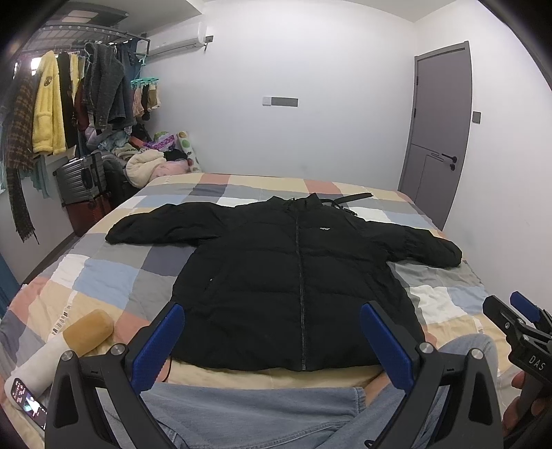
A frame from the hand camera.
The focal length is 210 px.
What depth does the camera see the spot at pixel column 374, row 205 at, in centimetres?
Roughly 102.0 centimetres from the viewpoint.

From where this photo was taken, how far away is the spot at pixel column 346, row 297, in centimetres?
40.2 centimetres.

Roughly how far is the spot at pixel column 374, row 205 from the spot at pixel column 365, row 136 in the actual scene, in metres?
Somewhere around 1.254 metres.

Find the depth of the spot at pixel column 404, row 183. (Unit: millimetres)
I'd say 1901 millimetres.

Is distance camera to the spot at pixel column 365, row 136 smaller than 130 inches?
yes

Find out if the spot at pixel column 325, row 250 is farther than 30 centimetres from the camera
yes

